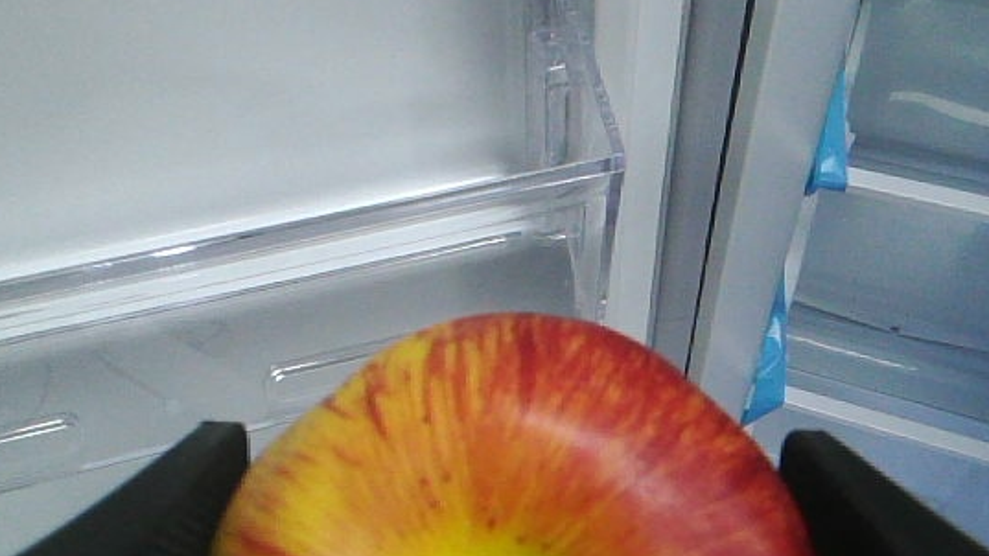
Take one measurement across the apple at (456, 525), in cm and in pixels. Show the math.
True size: about 6.2 cm
Edge pixels: (221, 525), (803, 525)
Size in the image = 803 - 221 = 582 px
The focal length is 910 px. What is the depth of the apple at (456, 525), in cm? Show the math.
Depth = focal length * true size / size in the image = 910 * 6.2 / 582 = 9.7 cm
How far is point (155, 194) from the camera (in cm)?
30.3
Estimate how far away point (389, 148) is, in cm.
31.3
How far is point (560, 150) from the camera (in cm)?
29.4
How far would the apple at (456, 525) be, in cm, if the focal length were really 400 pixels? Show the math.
Depth = focal length * true size / size in the image = 400 * 6.2 / 582 = 4.3 cm
